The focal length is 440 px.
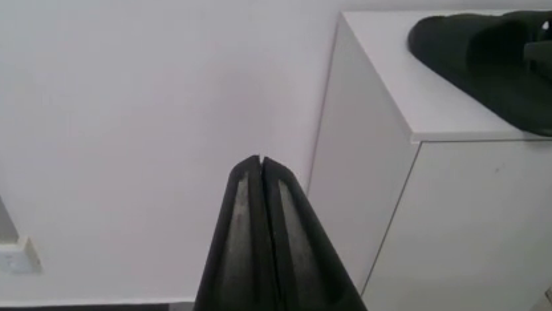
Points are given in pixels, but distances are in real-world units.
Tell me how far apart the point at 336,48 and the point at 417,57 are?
0.398 feet

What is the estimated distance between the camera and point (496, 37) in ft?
1.215

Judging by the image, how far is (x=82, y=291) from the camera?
2.406 feet

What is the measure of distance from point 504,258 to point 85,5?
485 mm

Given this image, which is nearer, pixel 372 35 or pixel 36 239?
pixel 372 35

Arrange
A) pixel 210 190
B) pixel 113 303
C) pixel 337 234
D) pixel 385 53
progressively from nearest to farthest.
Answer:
1. pixel 385 53
2. pixel 337 234
3. pixel 210 190
4. pixel 113 303

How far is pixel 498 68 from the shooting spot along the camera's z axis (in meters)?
0.366

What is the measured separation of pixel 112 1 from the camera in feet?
1.479

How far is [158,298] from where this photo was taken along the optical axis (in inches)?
30.33

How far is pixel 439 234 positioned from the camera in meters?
0.380

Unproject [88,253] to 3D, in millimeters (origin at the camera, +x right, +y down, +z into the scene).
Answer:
(-311, 160, 674)

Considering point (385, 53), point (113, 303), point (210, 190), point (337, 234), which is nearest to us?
point (385, 53)

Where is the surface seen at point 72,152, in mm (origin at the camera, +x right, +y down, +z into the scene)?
(-273, -5, 552)

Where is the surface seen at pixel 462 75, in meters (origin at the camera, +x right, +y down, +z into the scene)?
(0.139, -0.060, 0.354)

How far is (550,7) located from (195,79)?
41.1 cm

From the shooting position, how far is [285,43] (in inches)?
20.10

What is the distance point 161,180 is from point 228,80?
0.590 feet

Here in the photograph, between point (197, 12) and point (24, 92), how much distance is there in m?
0.229

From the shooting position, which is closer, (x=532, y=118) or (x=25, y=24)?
(x=532, y=118)

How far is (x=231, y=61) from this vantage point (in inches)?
20.19

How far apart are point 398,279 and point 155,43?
0.356 meters

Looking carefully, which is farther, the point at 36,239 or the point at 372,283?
the point at 36,239

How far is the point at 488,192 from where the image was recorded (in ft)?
1.166
